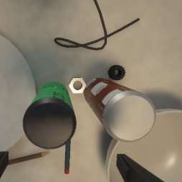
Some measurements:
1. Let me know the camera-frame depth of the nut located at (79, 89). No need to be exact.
28 centimetres
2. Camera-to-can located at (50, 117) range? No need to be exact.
15 centimetres
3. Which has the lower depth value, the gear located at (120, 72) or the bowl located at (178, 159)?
The gear
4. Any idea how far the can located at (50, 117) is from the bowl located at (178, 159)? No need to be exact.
28 centimetres
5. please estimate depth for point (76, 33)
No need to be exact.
27 centimetres
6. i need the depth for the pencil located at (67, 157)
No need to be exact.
30 centimetres
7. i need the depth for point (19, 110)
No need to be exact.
26 centimetres
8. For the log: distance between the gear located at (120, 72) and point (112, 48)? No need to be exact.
4 centimetres
